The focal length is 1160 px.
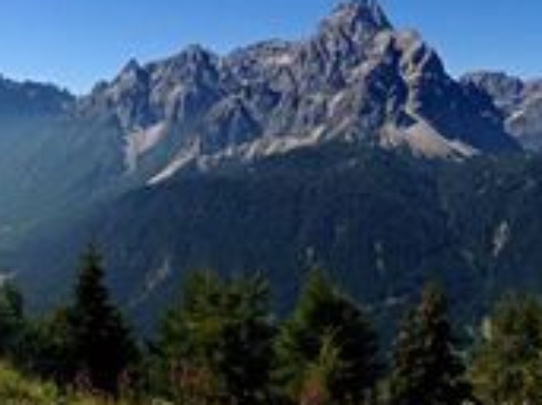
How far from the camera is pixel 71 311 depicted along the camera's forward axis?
66095 mm

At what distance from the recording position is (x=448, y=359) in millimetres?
73808

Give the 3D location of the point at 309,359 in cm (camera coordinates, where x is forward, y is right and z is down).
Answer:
(6806, 249, 915)

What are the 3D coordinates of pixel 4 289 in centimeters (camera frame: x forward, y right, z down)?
(8149, -1753, 585)

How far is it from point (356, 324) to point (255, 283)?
23.5ft

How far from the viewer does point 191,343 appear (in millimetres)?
66579

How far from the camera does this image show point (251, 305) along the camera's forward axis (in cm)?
6624

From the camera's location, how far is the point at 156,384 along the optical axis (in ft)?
175

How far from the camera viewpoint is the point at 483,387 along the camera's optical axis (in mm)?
76542

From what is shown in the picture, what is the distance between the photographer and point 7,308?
76.2 metres

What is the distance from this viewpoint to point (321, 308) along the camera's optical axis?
6969 cm

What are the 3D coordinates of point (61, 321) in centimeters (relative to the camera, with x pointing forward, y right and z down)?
(6628, -1121, 654)

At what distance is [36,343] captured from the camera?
69.7 meters
